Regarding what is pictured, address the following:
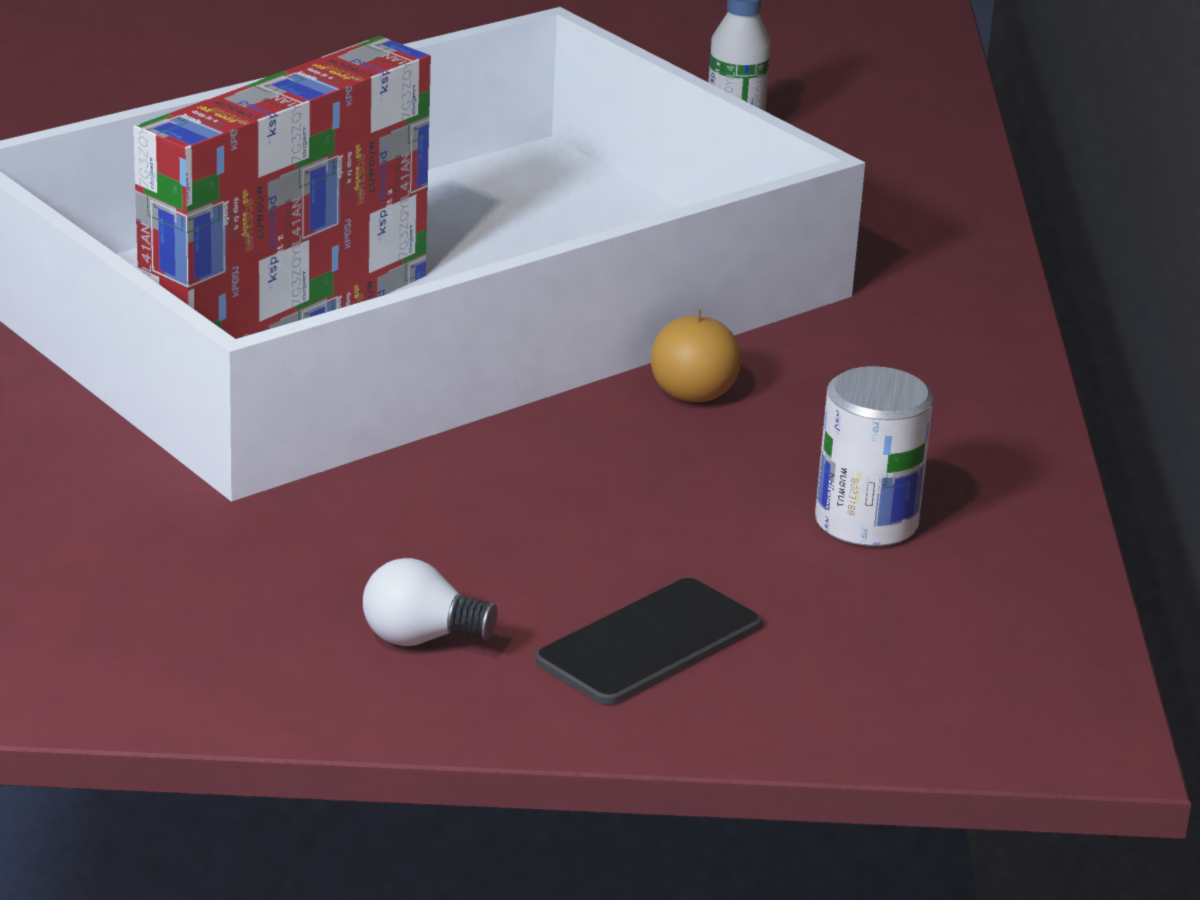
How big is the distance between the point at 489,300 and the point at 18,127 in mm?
669

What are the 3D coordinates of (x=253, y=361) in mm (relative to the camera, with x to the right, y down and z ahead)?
(-242, -62, 2102)

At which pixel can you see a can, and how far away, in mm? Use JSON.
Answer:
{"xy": [873, 456], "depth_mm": 2091}

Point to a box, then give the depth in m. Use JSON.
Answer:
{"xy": [290, 190], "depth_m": 2.298}

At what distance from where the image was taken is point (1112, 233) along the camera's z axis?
2681 mm

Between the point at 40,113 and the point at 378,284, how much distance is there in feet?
1.57

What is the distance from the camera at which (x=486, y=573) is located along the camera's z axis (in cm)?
207.6

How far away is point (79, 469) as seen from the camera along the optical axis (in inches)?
85.51

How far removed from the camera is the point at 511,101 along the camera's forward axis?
8.794 ft

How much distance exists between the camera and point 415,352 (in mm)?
2196

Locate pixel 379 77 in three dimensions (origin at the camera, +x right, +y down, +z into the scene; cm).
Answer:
(-17.1, -28.8, 233.2)

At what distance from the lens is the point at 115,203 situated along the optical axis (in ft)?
8.05

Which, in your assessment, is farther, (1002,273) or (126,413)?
(1002,273)

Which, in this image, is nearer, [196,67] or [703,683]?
[703,683]

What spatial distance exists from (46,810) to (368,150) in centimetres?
126.3

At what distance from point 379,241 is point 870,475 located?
1.670ft

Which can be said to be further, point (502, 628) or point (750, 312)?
point (750, 312)

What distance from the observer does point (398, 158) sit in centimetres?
238.5

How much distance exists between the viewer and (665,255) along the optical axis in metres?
2.32
